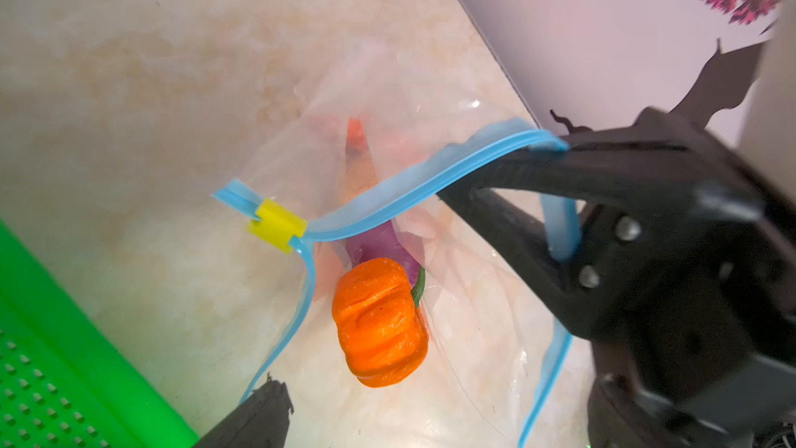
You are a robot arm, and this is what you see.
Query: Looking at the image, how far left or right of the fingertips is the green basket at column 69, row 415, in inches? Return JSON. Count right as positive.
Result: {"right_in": -9.1}
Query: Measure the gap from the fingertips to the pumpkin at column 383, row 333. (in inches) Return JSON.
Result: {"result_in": 3.9}
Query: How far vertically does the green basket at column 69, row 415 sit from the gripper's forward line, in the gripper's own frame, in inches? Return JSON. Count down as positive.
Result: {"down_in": 4.3}
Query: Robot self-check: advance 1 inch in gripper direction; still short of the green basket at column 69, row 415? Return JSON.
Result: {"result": true}
